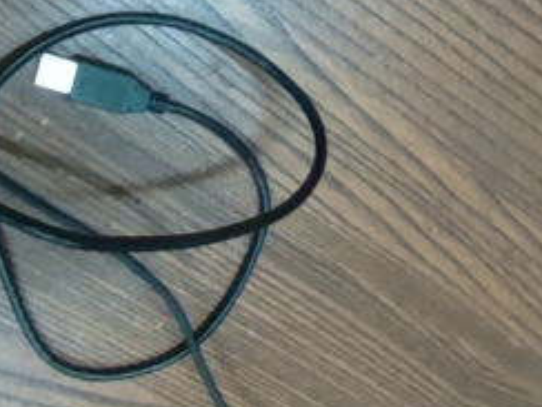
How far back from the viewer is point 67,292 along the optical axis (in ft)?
0.953

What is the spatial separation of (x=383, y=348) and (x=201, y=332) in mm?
93

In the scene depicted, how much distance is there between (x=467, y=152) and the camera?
1.101ft

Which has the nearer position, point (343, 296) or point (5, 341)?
point (5, 341)

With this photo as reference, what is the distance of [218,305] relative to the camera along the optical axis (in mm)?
314

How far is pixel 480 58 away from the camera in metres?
0.325

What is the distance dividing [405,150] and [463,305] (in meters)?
0.090

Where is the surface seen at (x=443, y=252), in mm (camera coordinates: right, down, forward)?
(82, 23, 347)

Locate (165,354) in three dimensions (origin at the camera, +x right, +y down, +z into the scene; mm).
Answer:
(-46, 66, 312)

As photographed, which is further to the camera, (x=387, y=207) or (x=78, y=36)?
(x=387, y=207)

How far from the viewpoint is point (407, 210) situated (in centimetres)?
33.4

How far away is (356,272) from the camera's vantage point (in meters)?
0.333

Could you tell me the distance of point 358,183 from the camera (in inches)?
12.66

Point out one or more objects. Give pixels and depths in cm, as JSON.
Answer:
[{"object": "silvery plug", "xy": [81, 81], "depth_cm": 26.7}]

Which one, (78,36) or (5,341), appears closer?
(78,36)

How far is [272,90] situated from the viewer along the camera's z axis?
296 millimetres

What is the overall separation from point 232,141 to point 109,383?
0.381 feet

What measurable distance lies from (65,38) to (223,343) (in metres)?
0.145
